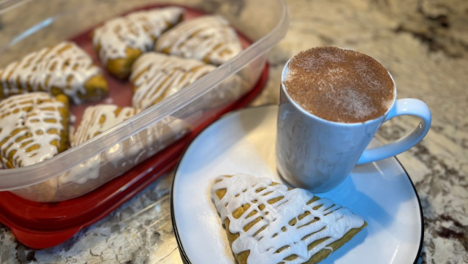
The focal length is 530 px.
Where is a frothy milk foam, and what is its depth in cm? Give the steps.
Pixel: (338, 85)
Opposite edges: (287, 73), (393, 96)
Span in pixels = √((393 - 287)² + (96 - 73)²) = 108 px
Physical span ≈ 8.0 cm
Depth = focal length × physical span / span in pixels = 530 × 8.0 / 108 = 39.3 cm
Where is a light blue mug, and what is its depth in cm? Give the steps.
Pixel: (335, 142)
Opposite edges: (276, 152), (430, 124)
Span in pixels = √((430 - 276)² + (152 - 124)²) = 157 px
Physical span ≈ 11.9 cm
Depth = focal length × physical span / span in pixels = 530 × 11.9 / 157 = 40.2 cm
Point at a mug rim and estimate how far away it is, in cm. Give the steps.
Pixel: (333, 121)
Opposite edges: (281, 91), (390, 110)
Span in pixels = √((390 - 281)² + (110 - 91)²) = 111 px
Physical span ≈ 8.1 cm
Depth = focal length × physical span / span in pixels = 530 × 8.1 / 111 = 38.7 cm
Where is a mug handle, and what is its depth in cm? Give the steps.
Pixel: (406, 140)
Opposite edges: (360, 164), (425, 103)
Span in pixels = √((425 - 360)² + (164 - 103)²) = 89 px
Physical span ≈ 6.8 cm
Depth = focal length × physical span / span in pixels = 530 × 6.8 / 89 = 40.5 cm
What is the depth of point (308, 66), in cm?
40.4
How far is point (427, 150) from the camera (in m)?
0.52
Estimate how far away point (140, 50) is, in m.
0.60
